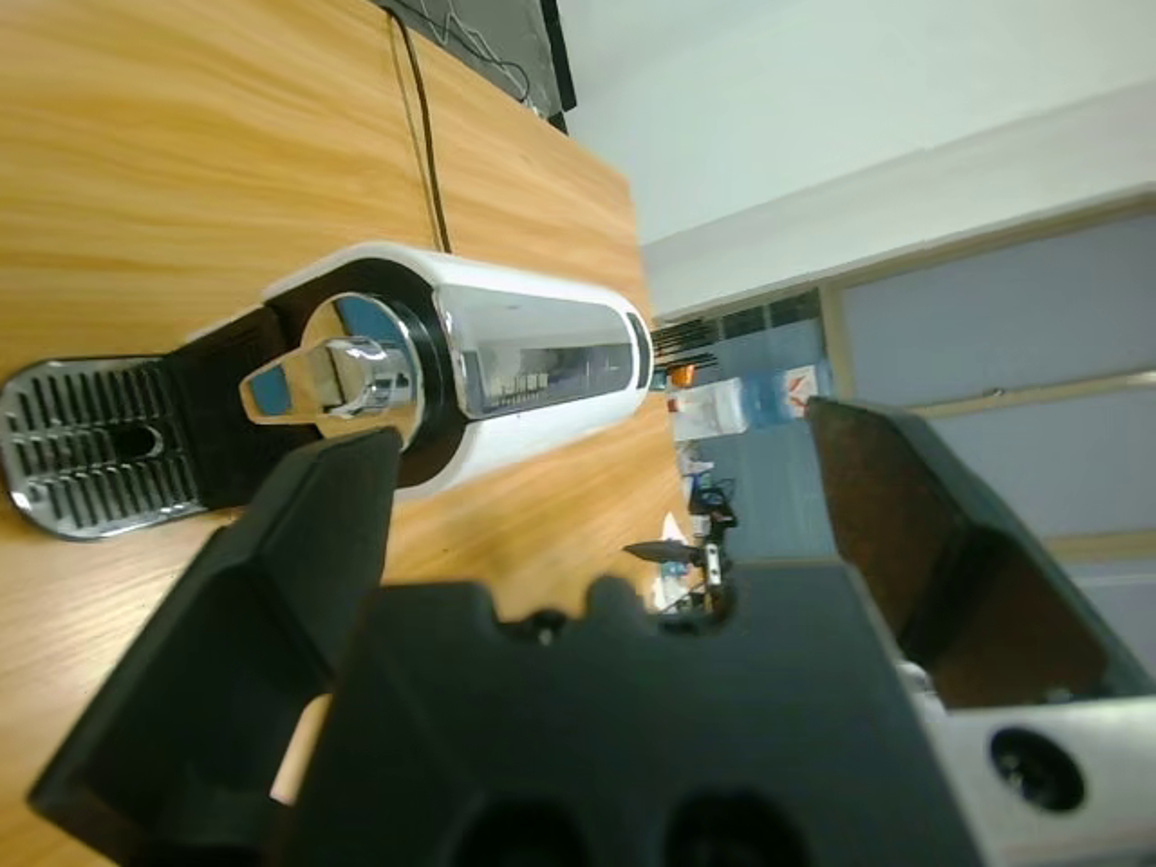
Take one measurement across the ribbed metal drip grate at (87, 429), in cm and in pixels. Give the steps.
Actual span ~ 8.1 cm
Edges: (70, 361), (115, 534)
Span in the image = sqrt((115 - 70)**2 + (534 - 361)**2) = 179 px
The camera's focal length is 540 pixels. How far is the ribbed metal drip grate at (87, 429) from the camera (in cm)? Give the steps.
Depth = focal length * actual span / span in the image = 540 * 8.1 / 179 = 24.4 cm
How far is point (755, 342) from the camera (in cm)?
207.4
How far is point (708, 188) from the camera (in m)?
1.765
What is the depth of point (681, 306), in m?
1.904
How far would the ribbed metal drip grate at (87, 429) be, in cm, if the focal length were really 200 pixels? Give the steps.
Depth = focal length * actual span / span in the image = 200 * 8.1 / 179 = 9.1 cm
